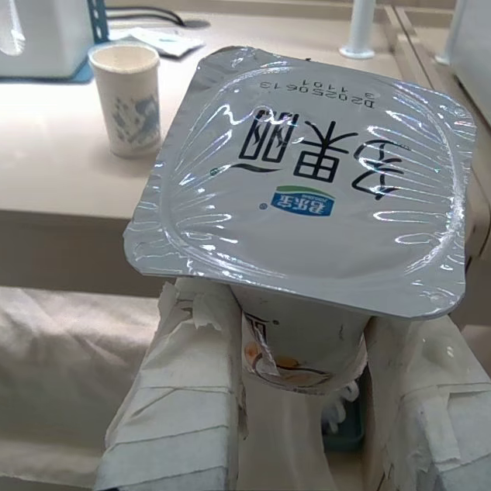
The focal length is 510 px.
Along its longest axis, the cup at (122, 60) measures 11.2 cm.
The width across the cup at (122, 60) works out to 5.4 cm.
